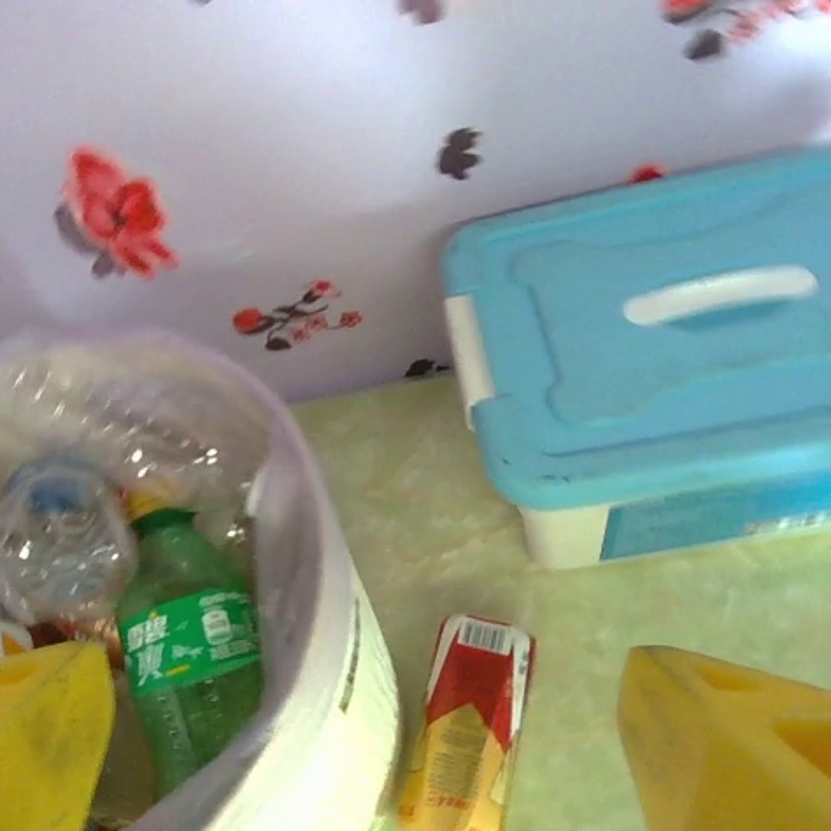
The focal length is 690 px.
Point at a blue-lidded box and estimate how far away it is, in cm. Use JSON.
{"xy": [684, 349], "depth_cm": 41.8}
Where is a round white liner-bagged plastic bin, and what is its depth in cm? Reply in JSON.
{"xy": [304, 775], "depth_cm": 25.8}
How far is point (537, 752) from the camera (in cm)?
47.0
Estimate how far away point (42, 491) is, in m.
0.319
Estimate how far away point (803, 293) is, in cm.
42.1
